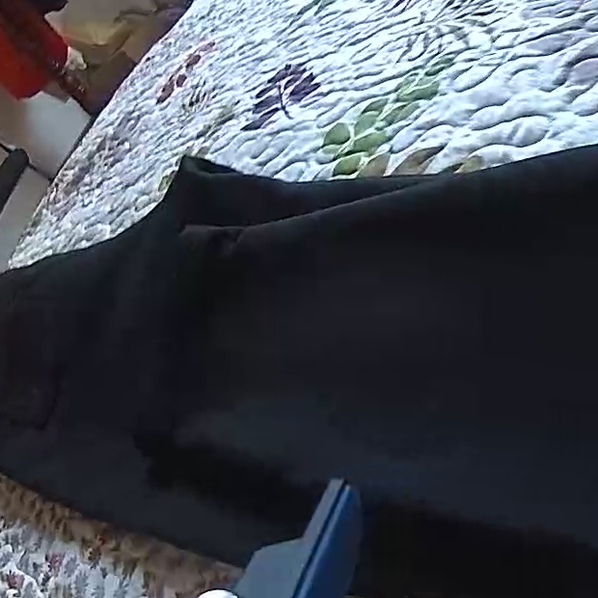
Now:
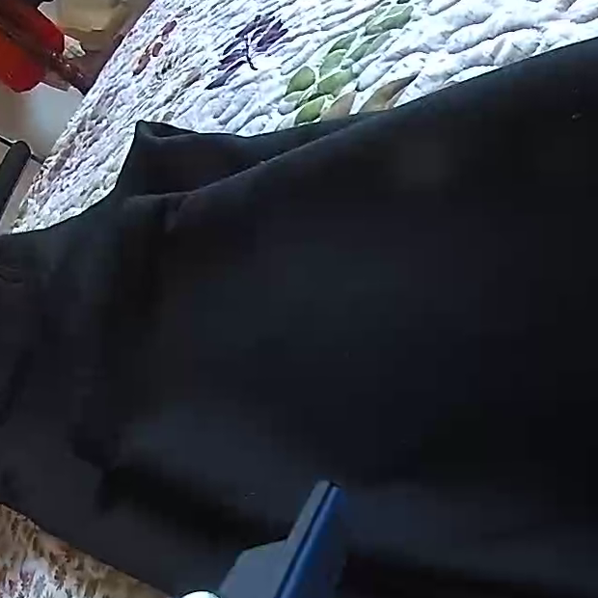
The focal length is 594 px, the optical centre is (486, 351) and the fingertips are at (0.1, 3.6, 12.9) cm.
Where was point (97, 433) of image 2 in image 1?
[155, 425]
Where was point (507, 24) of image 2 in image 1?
[522, 110]
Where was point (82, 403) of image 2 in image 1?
[143, 399]
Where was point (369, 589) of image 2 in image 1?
[394, 554]
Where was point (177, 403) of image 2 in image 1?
[231, 399]
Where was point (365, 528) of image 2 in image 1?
[392, 499]
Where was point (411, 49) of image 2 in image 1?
[438, 121]
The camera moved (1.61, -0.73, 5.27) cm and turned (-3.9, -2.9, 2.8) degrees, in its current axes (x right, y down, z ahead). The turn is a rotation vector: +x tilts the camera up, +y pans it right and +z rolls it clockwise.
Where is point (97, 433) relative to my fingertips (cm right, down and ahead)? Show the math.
Same point in image 1: (155, 425)
Lens distortion: too large to triangulate
Depth by eye ≈ 20.8 cm
Right of the camera ≈ -16.2 cm
Down from the camera ≈ 3.4 cm
From the fingertips = (right, down, depth) − fingertips = (-16.2, 3.4, 20.8) − (0.1, 3.6, 12.9) = (-16.3, -0.2, 7.9) cm
Between the fingers? no
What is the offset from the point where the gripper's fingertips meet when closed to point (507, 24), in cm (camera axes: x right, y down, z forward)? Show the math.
Same point in image 1: (522, 110)
Lens distortion: too large to triangulate
Depth by eye ≈ 20.6 cm
Right of the camera ≈ 0.8 cm
Down from the camera ≈ -12.7 cm
From the fingertips = (right, down, depth) − fingertips = (0.8, -12.7, 20.6) − (0.1, 3.6, 12.9) = (0.7, -16.3, 7.7) cm
Between the fingers? no
